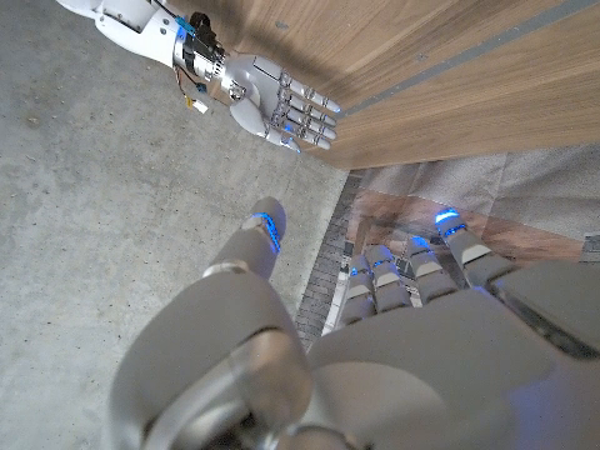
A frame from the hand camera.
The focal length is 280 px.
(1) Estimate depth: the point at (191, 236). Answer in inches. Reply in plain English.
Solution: Estimated at 35.5 inches.
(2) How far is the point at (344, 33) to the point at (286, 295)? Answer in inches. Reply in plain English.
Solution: Looks like 31.8 inches.
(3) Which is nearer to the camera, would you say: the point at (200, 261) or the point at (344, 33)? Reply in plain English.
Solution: It looks like the point at (344, 33) is nearer.
